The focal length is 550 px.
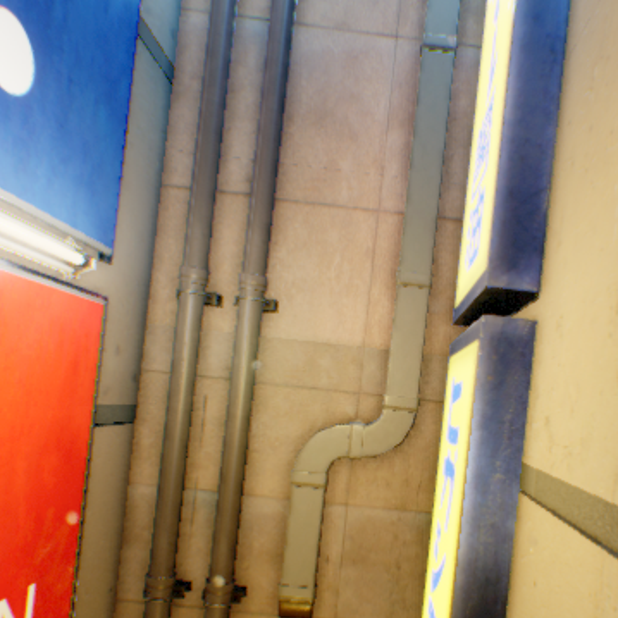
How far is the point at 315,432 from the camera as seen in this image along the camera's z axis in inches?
188

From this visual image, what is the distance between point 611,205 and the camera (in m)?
2.10

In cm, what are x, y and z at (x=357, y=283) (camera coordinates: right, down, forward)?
(46, -21, 505)

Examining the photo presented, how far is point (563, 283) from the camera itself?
258cm

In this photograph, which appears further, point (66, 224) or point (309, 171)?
point (309, 171)

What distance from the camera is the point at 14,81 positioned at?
342 cm

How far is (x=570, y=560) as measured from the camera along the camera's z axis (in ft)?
6.33

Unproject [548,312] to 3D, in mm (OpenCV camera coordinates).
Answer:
(1270, 18, 2779)

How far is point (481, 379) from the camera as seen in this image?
298 cm

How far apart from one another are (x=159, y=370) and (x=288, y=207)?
6.09ft

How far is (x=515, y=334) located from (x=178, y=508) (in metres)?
3.16

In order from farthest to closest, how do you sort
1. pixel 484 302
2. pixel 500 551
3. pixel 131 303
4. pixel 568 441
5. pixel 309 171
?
pixel 309 171 → pixel 131 303 → pixel 484 302 → pixel 500 551 → pixel 568 441

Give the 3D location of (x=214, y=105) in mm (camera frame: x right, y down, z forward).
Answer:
(-714, -1617, 5086)

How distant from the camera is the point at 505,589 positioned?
2763 mm

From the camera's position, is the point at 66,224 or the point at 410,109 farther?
the point at 410,109

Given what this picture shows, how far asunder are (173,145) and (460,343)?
3200 millimetres

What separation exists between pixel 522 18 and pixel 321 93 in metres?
2.36

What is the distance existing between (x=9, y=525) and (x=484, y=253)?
323cm

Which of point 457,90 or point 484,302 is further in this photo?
point 457,90

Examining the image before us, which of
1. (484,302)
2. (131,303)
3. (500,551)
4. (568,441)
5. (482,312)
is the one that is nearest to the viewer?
(568,441)

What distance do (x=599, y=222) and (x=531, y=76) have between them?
1399 millimetres

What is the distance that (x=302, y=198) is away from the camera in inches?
206

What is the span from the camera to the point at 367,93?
5.32m
